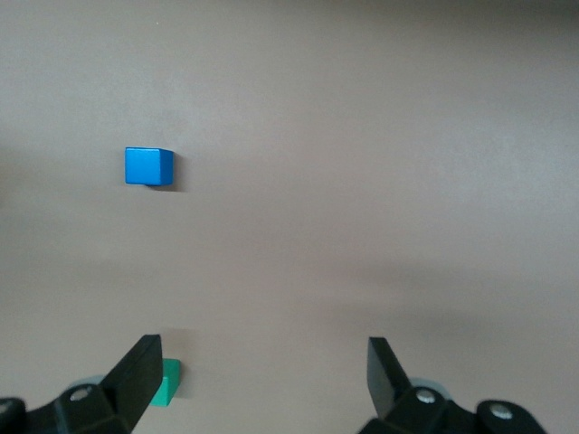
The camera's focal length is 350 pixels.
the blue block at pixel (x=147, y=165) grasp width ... 6.4 cm
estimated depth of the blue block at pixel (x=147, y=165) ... 48.0 cm
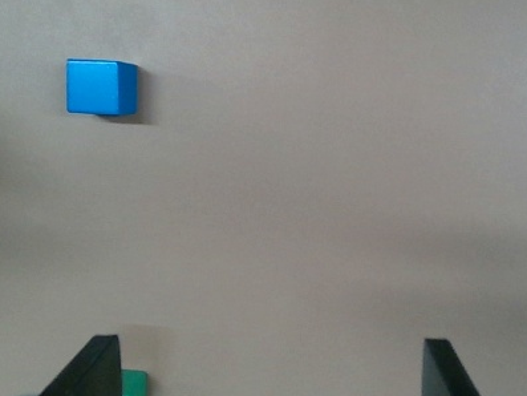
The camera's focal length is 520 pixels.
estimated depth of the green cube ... 54.7 cm
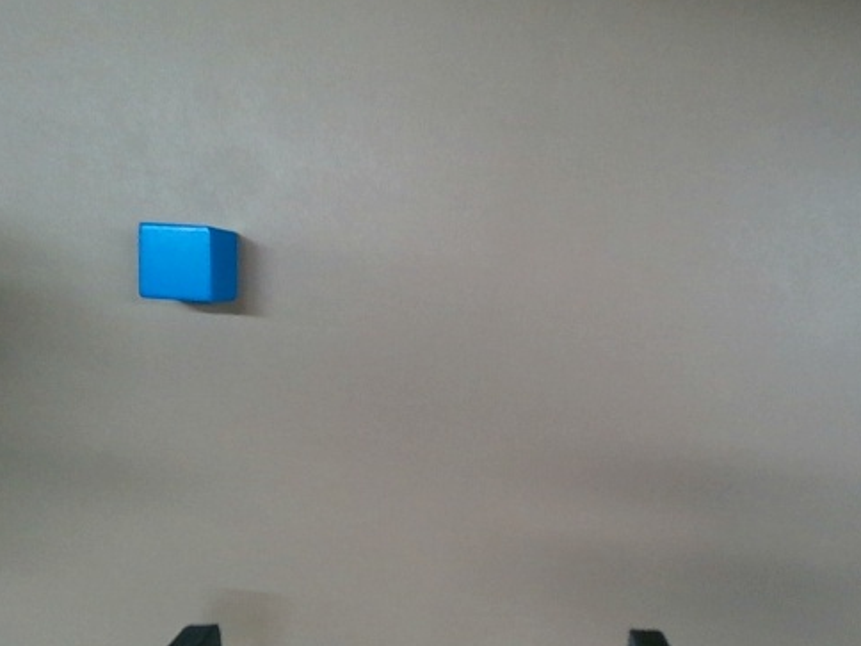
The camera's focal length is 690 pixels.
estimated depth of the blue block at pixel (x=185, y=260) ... 46.1 cm
